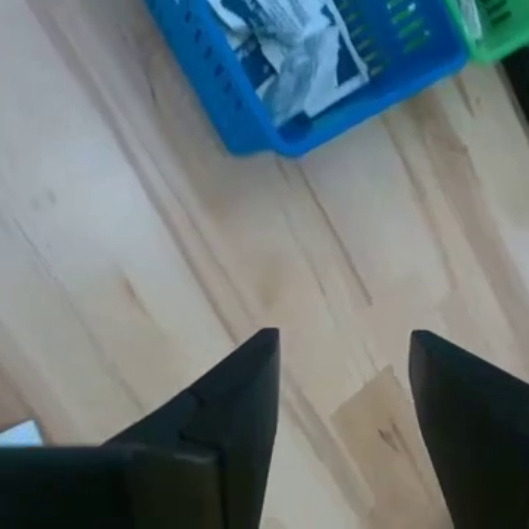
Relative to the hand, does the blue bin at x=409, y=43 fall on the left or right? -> right
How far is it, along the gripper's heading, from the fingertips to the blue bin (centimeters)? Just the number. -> 15.1
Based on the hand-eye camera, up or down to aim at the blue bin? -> up
